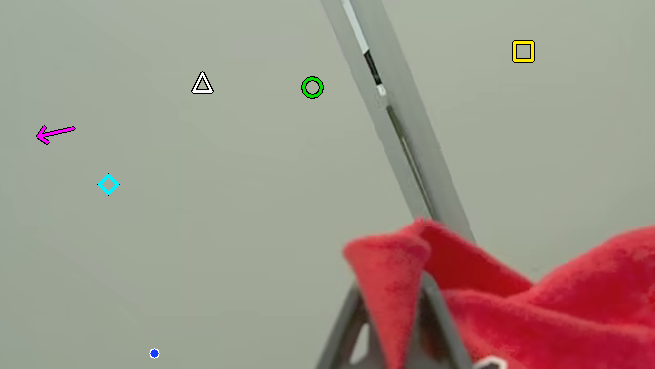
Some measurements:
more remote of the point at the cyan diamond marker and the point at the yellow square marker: The point at the yellow square marker
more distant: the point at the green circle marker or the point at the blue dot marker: The point at the green circle marker
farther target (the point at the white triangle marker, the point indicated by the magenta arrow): The point at the white triangle marker
